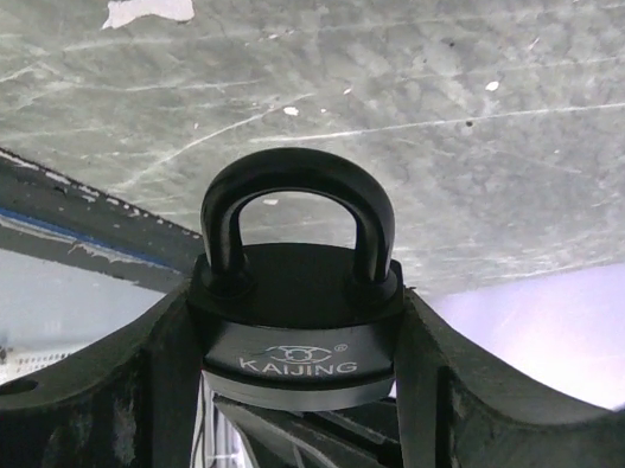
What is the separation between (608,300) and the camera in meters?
0.663

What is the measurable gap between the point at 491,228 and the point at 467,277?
0.630 feet

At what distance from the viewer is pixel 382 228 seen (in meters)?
0.117

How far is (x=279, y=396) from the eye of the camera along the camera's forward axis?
0.140 m

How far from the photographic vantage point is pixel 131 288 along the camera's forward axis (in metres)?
0.503

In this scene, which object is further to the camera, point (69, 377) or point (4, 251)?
point (4, 251)

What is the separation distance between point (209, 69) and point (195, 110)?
0.031 m

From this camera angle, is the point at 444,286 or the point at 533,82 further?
the point at 444,286

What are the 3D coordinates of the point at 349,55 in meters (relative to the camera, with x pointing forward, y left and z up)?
(0.209, -0.015, 0.073)

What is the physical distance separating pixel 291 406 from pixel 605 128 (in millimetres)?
250

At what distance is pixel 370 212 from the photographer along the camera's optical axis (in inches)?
4.47

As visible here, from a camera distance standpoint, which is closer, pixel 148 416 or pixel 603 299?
pixel 148 416

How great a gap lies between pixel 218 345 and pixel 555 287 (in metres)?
0.670

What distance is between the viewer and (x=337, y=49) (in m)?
0.205

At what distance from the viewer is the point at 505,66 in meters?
0.225

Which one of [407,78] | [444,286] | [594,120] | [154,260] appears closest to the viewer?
[407,78]

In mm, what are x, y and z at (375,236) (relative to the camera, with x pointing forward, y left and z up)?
(119, -15, -1)

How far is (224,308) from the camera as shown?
0.128 metres

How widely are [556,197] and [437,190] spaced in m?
0.106

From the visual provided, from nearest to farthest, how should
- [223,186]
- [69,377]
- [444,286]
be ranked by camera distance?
[69,377] → [223,186] → [444,286]

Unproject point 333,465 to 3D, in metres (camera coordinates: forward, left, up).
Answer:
(0.195, -0.008, -0.089)

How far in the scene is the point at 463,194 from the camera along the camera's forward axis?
0.362 m

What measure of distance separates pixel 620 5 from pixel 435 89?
0.258 ft
